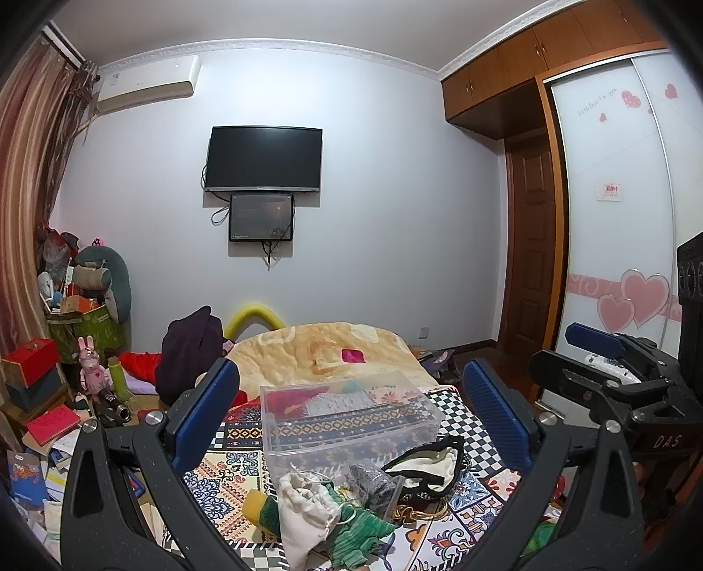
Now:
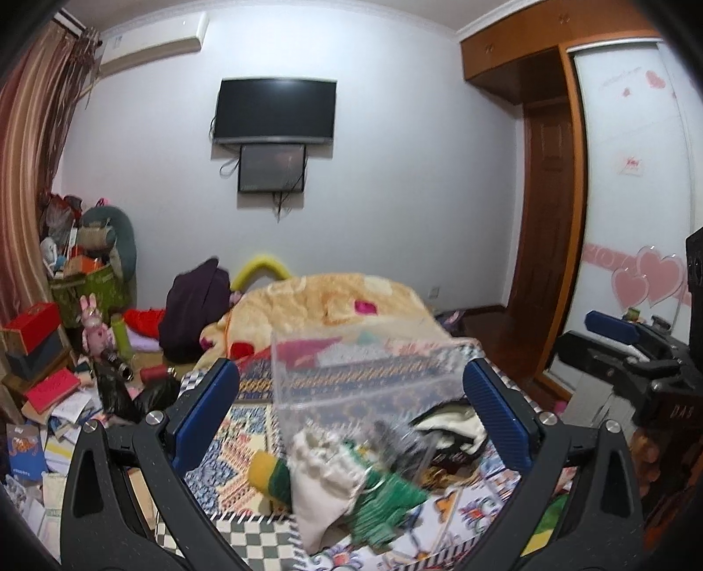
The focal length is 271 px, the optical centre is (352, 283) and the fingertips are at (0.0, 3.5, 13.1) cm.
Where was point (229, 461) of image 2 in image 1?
[226, 499]
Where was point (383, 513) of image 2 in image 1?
[356, 541]
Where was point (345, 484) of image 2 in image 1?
[322, 517]
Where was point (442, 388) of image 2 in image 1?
[418, 434]
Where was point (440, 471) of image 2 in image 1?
[408, 508]
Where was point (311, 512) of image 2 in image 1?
[295, 539]
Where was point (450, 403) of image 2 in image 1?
[422, 448]
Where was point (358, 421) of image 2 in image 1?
[340, 465]
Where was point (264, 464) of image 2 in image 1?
[256, 501]
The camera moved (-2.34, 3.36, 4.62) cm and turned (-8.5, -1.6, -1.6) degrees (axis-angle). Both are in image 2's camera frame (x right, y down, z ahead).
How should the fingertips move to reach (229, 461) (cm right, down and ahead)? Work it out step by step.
Same point in image 1: (226, 499)
Lens distortion: too large to triangulate
Estimated depth: about 24.0 cm
Right of the camera: about -14.3 cm
Down from the camera: about 20.7 cm
Offset = (right, down, depth) - fingertips = (-14.3, 20.7, 24.0) - (0.0, 3.5, 13.1) = (-14.3, 17.2, 10.9) cm
Between the fingers? no
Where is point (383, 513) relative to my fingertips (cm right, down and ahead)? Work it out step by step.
Same point in image 1: (356, 541)
Lens distortion: too large to triangulate
Estimated depth: about 16.8 cm
Right of the camera: about 2.7 cm
Down from the camera: about 19.7 cm
Offset = (right, down, depth) - fingertips = (2.7, 19.7, 16.8) - (0.0, 3.5, 13.1) = (2.7, 16.2, 3.7) cm
Between the fingers? no
